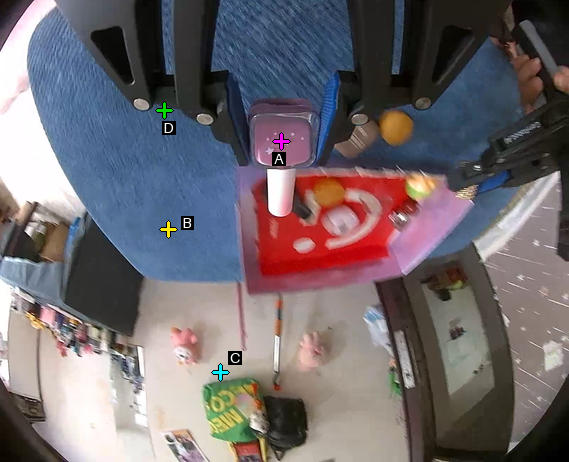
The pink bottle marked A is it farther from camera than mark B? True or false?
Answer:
false
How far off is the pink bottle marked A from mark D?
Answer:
5.3 inches
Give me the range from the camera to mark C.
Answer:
38.8 inches
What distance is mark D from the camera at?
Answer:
6.3 inches
